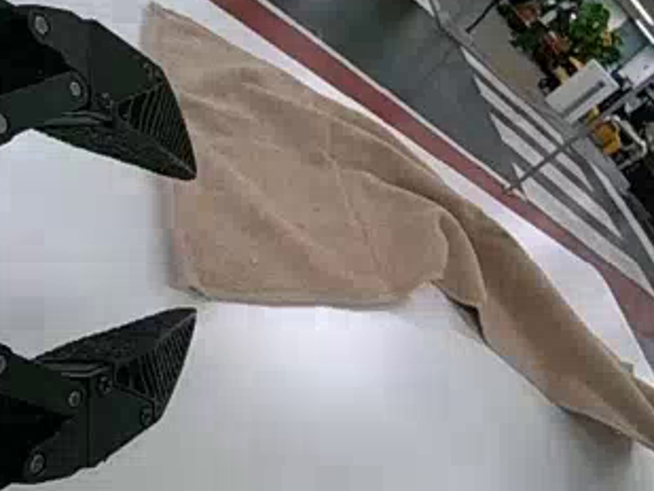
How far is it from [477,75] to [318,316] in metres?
5.929

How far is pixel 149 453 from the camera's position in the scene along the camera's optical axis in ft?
0.733

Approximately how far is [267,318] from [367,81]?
3.033 metres

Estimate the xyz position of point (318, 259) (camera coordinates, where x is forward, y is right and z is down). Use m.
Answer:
(0.368, -0.006, 0.011)

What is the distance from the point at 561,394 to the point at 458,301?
150 mm

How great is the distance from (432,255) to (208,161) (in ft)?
0.736

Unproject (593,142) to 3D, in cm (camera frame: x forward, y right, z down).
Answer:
(705.2, 429.0, -165.2)

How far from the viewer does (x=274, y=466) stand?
255 mm

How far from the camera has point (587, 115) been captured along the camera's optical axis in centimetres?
722.2

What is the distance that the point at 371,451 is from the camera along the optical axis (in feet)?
0.984

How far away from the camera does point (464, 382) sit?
0.403 meters

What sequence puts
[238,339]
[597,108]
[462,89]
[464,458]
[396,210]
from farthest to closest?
1. [597,108]
2. [462,89]
3. [396,210]
4. [464,458]
5. [238,339]

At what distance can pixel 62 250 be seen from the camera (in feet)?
0.845

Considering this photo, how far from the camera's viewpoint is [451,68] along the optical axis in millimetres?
4895

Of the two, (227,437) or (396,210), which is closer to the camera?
(227,437)

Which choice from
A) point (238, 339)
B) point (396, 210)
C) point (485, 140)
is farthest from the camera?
point (485, 140)

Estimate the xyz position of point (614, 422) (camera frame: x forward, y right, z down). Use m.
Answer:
(0.451, 0.297, 0.183)

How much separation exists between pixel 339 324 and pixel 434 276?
128mm

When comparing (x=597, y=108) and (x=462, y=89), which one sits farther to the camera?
(x=597, y=108)

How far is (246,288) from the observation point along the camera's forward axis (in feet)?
1.022

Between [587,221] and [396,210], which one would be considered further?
[587,221]

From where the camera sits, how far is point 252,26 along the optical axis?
2542 millimetres

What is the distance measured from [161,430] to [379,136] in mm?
432
